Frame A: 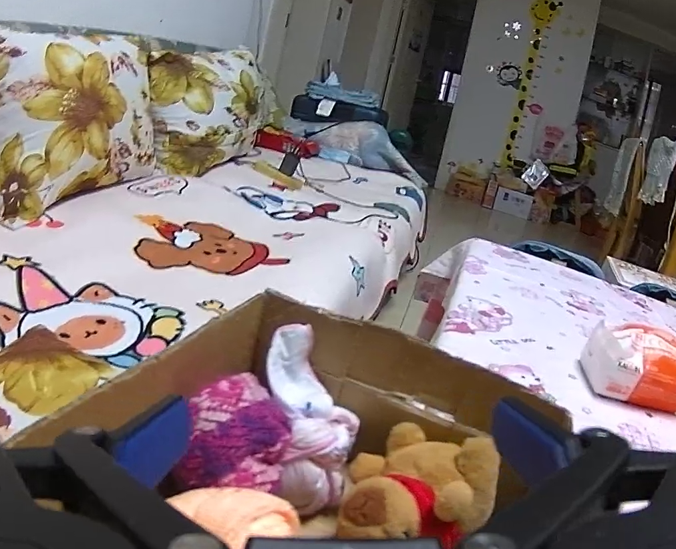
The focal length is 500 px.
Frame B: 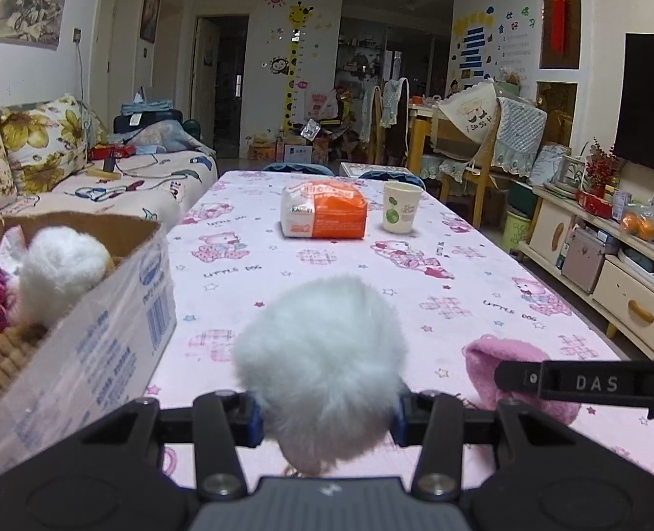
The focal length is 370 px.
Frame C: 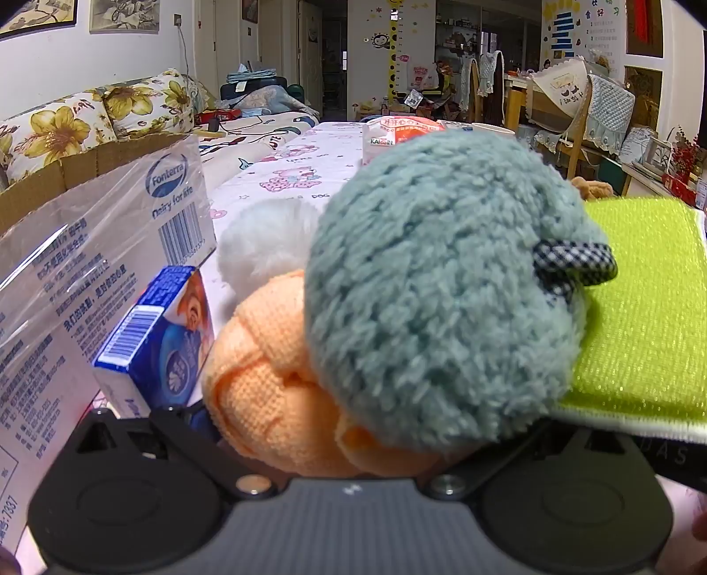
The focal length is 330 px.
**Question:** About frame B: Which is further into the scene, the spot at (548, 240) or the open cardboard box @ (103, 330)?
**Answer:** The more distant is the spot at (548, 240).

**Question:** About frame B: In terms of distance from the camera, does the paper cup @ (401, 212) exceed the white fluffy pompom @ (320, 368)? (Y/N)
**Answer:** Y

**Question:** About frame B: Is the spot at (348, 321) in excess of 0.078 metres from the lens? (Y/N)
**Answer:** Y

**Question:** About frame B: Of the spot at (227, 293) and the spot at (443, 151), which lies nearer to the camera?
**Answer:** The spot at (227, 293) is nearer.

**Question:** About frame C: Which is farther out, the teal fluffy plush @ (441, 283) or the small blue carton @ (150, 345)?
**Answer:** The small blue carton sits farther back.

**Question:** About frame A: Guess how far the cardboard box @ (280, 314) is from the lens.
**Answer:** 0.31 metres, roughly.

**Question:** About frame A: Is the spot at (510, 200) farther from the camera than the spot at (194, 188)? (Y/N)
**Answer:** Y

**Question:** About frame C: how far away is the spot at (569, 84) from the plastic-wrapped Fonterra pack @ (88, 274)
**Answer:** I get 2.10 metres.

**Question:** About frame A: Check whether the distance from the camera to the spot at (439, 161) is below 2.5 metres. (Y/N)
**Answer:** N

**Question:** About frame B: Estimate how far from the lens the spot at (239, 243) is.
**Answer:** About 0.51 metres from the camera.

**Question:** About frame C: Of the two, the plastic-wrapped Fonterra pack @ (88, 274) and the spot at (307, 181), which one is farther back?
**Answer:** The spot at (307, 181) is the more distant one.

